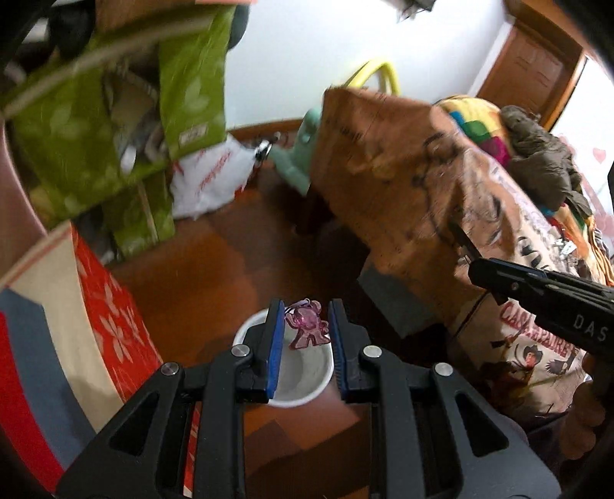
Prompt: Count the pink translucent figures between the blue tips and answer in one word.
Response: One

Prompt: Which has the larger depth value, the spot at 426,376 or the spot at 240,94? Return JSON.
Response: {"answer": "spot at 240,94"}

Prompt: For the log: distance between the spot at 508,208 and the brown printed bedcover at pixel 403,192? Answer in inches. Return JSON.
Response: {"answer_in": 8.8}

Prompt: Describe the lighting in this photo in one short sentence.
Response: The room is lit moderately, with the floor darker than the pale wall.

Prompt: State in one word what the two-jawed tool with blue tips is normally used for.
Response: Gripping

